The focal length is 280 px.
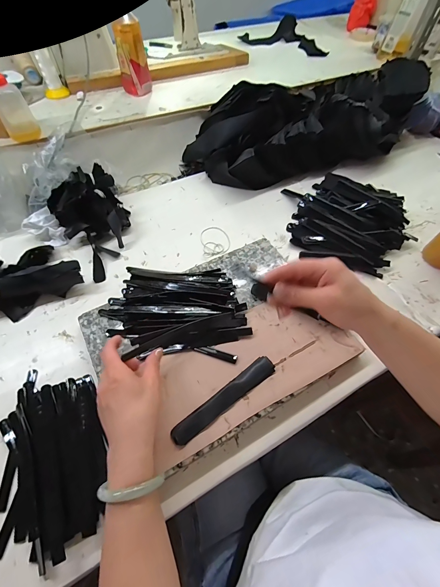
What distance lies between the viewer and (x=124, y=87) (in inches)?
29.20

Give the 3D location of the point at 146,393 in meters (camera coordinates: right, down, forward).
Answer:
(-0.087, 0.118, 0.333)

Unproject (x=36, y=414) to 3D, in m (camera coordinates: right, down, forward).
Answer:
(-0.251, 0.166, 0.384)

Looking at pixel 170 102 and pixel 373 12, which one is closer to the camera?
pixel 170 102

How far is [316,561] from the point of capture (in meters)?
0.249

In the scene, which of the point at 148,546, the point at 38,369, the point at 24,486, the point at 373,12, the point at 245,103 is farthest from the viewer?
the point at 373,12

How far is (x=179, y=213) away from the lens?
640mm

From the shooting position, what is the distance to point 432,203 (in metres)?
0.686

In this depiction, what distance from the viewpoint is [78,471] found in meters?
0.355

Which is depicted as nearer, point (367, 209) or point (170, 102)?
point (367, 209)

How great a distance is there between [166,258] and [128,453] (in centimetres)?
36.1

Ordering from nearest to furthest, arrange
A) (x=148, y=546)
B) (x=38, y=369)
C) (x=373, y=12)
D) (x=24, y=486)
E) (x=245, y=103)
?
1. (x=148, y=546)
2. (x=24, y=486)
3. (x=38, y=369)
4. (x=245, y=103)
5. (x=373, y=12)

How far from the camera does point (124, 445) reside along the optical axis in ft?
0.980

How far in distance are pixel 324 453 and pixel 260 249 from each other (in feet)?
1.259

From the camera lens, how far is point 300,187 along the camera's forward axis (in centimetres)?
70.0

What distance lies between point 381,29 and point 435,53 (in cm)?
20.2

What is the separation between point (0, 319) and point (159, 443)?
1.183 feet

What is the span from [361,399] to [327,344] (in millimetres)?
805

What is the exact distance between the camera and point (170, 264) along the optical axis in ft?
1.824

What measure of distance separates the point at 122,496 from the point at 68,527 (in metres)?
0.105

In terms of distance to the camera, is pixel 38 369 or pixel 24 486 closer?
pixel 24 486

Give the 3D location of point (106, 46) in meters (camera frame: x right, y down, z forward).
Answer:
(-0.305, -0.663, 0.753)

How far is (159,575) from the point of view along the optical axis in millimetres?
272
